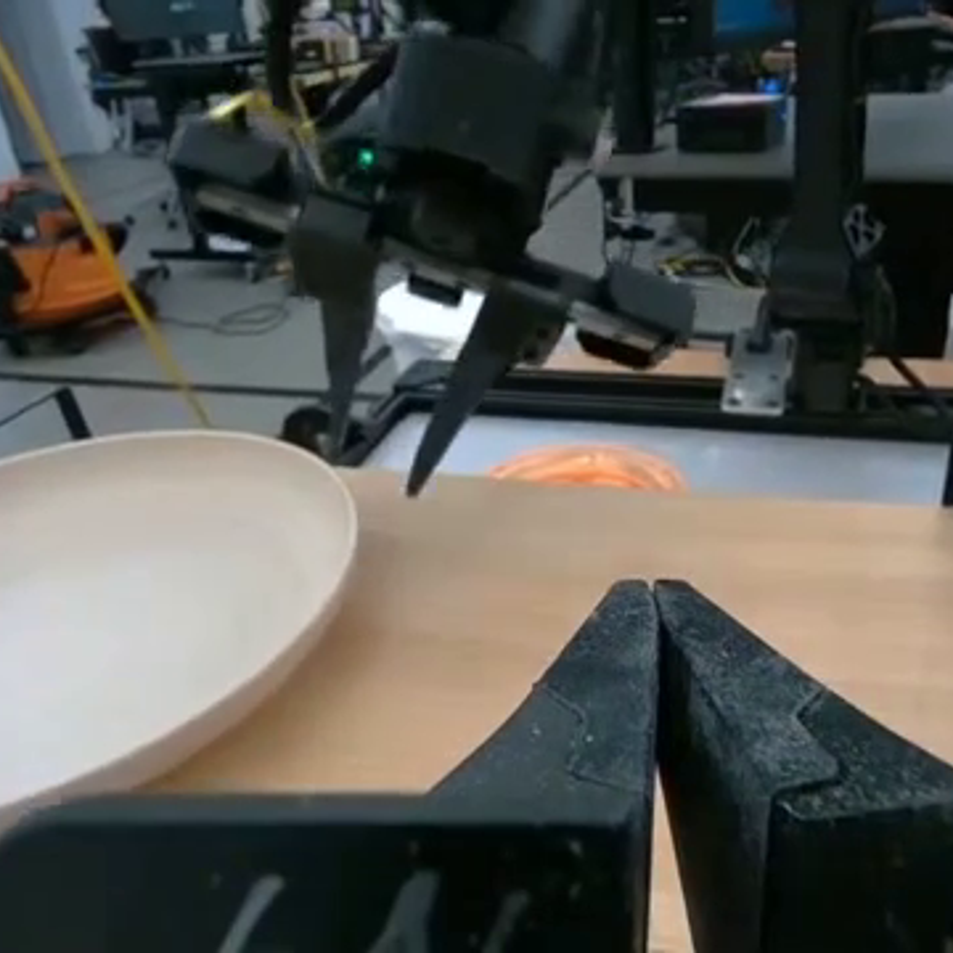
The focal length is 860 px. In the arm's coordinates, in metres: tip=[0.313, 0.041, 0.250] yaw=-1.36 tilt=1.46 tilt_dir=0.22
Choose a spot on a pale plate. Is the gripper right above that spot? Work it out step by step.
Pale plate: pixel (19, 636)
Going straight down, the gripper lands: below the picture
Offset right in the picture ≈ -0.209 m
Offset up in the picture ≈ 0.150 m
Picture right, in the arm's axes = (cos(yaw), sin(yaw)) = (cos(-1.36), sin(-1.36)) = (0.209, -0.978)
Picture up, in the arm's axes = (-sin(yaw), cos(yaw)) = (0.978, 0.209)
Move = offset right × picture right + offset up × picture up = -0.209 × (0.209, -0.978) + 0.150 × (0.978, 0.209) = (0.103, 0.236) m
Goal = tip + move = (0.313, 0.041) + (0.103, 0.236) = (0.416, 0.277) m
Length of the move = √(0.103² + 0.236²) = 0.257 m
Lined up (within 0.02 m)? 0.257 ≥ 0.02, so no
